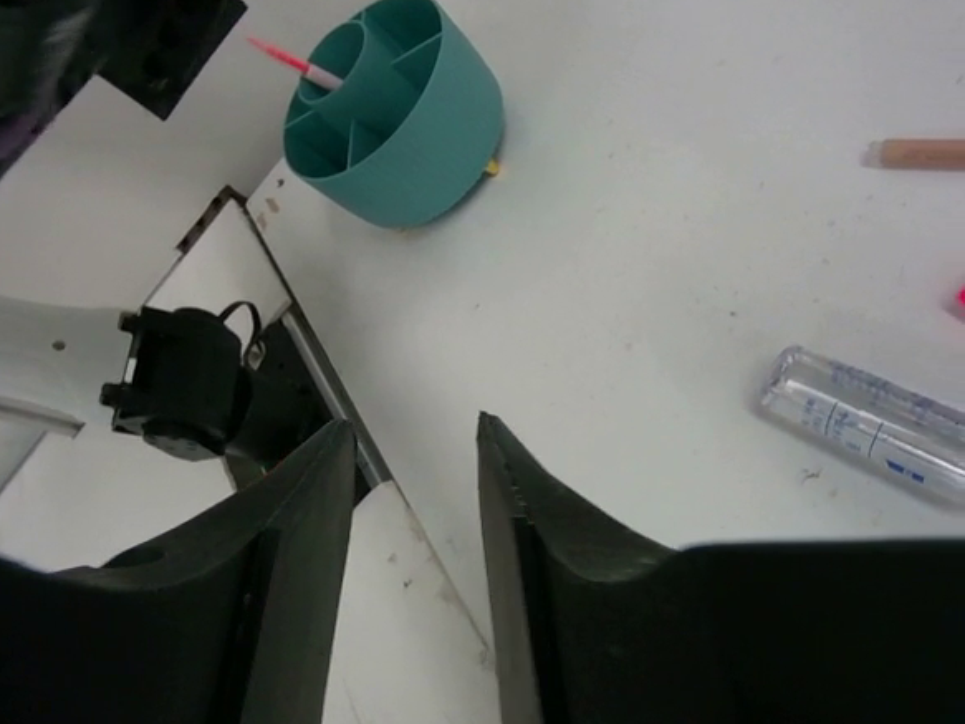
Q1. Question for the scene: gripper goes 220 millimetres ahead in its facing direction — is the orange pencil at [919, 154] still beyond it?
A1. Nope.

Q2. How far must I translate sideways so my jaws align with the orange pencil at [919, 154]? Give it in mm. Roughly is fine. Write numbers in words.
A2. Right two hundred twenty-seven millimetres.

